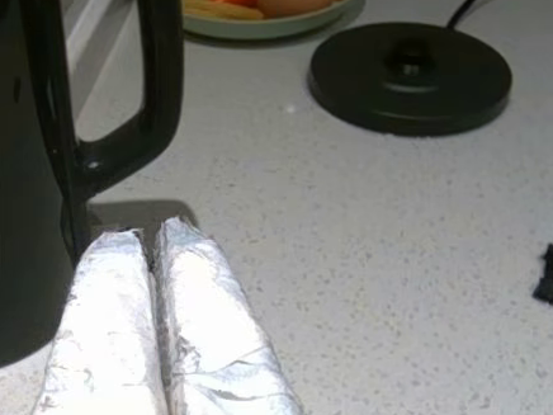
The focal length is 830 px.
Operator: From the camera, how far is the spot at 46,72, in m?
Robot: 0.366
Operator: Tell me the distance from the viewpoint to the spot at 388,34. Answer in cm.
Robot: 70.1
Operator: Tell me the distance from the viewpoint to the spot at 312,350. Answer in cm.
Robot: 45.3
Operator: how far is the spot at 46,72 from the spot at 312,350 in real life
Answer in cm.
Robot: 20.3
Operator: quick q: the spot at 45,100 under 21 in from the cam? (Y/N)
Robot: Y
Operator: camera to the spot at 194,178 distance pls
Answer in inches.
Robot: 22.1
